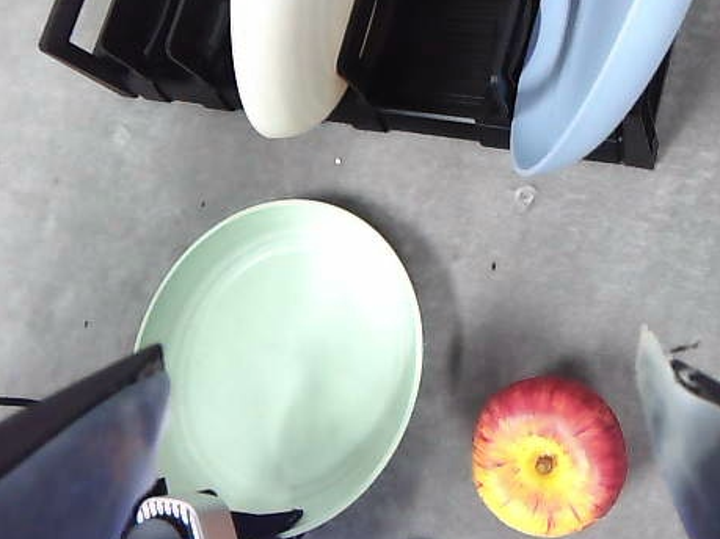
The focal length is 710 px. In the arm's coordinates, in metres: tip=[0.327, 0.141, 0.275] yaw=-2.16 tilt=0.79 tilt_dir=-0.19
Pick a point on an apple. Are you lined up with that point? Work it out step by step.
Apple: pixel (548, 437)
Spot straight below the gripper: (570, 432)
Offset right in the image ≈ -0.010 m
Offset up in the image ≈ -0.002 m
Image right, in the arm's axes = (cos(yaw), sin(yaw)) = (cos(-2.16), sin(-2.16)) = (-0.556, -0.831)
Image up, in the arm's axes = (-sin(yaw), cos(yaw)) = (0.831, -0.556)
Move = offset right × image right + offset up × image up = -0.010 × (-0.556, -0.831) + (-0.002) × (0.831, -0.556) = (0.004, 0.009) m
Target = tip + move = (0.327, 0.141) + (0.004, 0.009) = (0.331, 0.150) m
Length of the move = √(0.004² + 0.009²) = 0.010 m
Lined up (within 0.02 m)? 0.010 < 0.02, so yes
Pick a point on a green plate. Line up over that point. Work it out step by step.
Green plate: pixel (283, 320)
Spot straight below the gripper: (570, 432)
Offset right in the image ≈ -0.184 m
Offset up in the image ≈ 0.074 m
Image right, in the arm's axes = (cos(yaw), sin(yaw)) = (cos(-2.16), sin(-2.16)) = (-0.556, -0.831)
Image up, in the arm's axes = (-sin(yaw), cos(yaw)) = (0.831, -0.556)
Move = offset right × image right + offset up × image up = -0.184 × (-0.556, -0.831) + 0.074 × (0.831, -0.556) = (0.164, 0.112) m
Target = tip + move = (0.327, 0.141) + (0.164, 0.112) = (0.491, 0.253) m
Length of the move = √(0.164² + 0.112²) = 0.199 m
Already lined up (within 0.02 m)? 0.199 ≥ 0.02, so no
